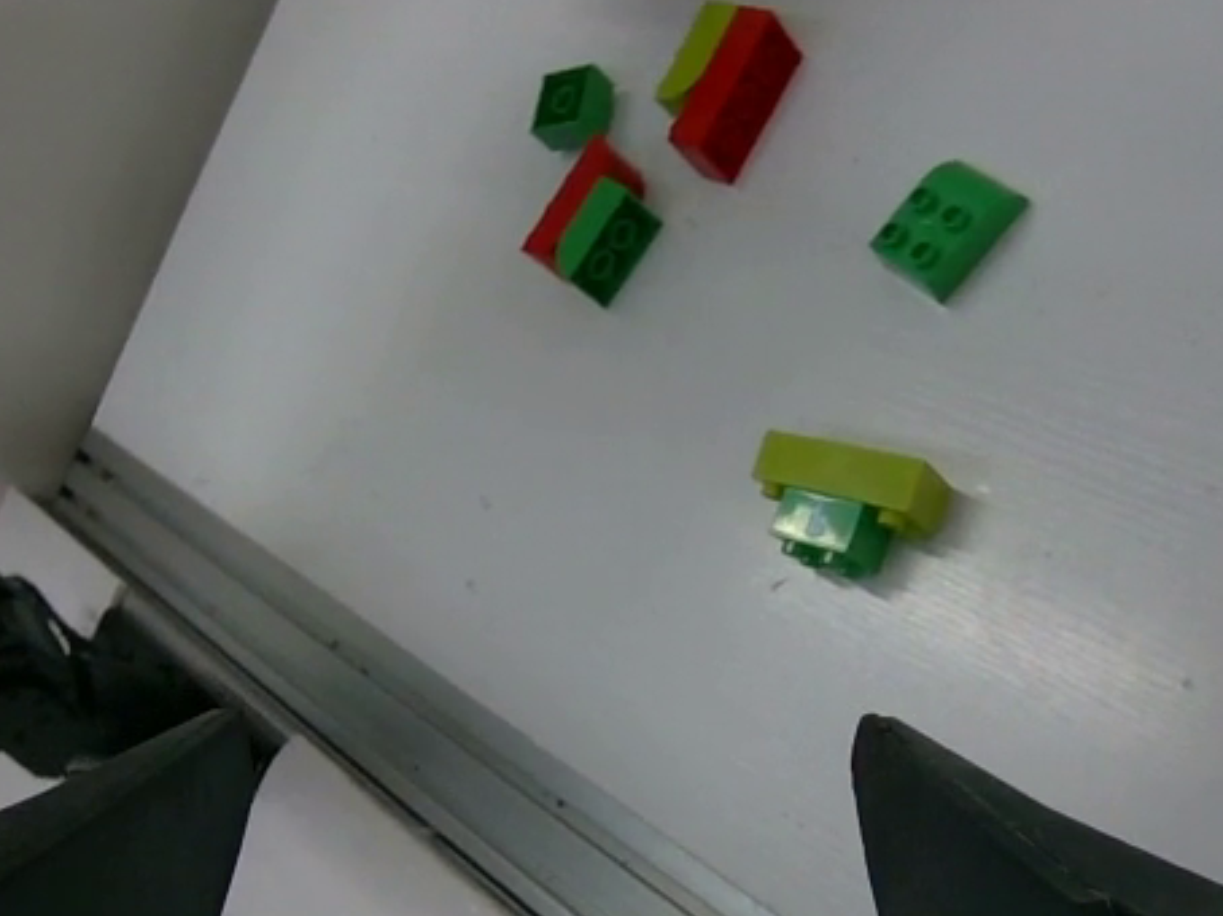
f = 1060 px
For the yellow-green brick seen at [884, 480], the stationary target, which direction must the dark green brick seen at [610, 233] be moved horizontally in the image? right
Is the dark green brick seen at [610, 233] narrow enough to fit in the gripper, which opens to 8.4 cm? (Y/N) Y
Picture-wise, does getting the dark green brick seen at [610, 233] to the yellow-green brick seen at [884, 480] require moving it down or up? down
